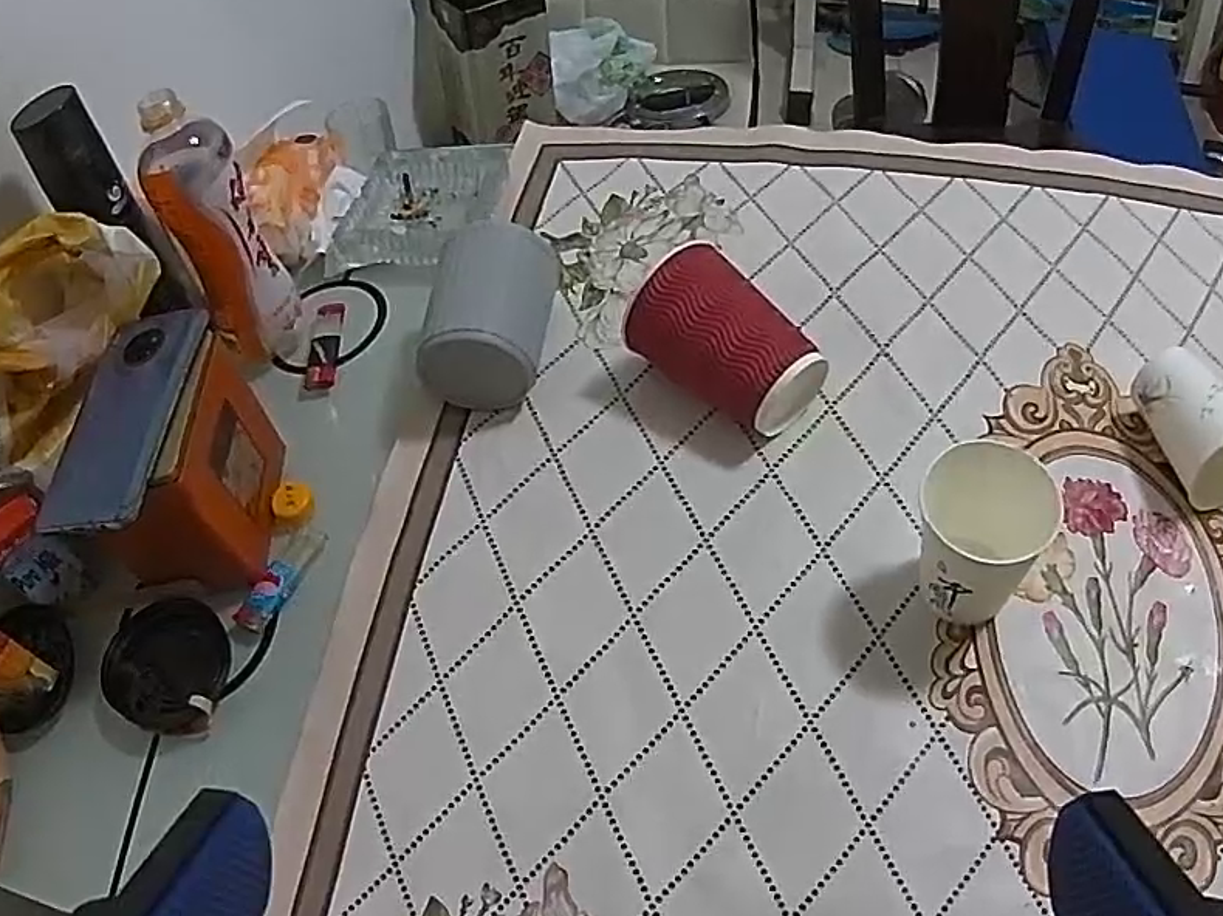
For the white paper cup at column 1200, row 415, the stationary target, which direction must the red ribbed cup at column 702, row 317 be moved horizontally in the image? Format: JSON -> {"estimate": "right"}
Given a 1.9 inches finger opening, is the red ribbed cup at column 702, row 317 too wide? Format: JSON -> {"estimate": true}
